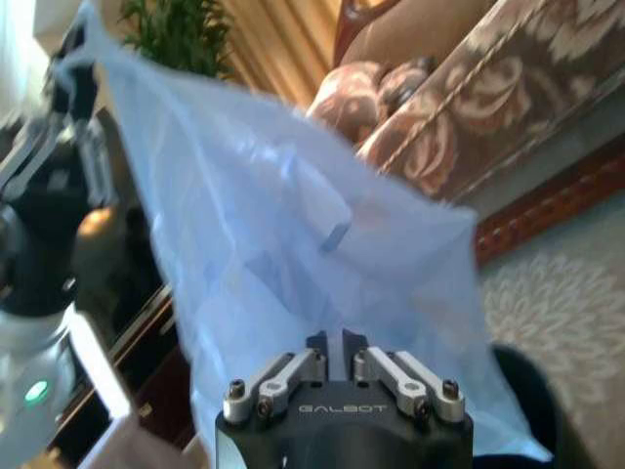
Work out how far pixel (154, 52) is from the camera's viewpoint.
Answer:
1885mm
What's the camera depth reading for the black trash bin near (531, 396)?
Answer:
406mm
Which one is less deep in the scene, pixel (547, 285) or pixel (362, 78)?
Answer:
Pixel (547, 285)
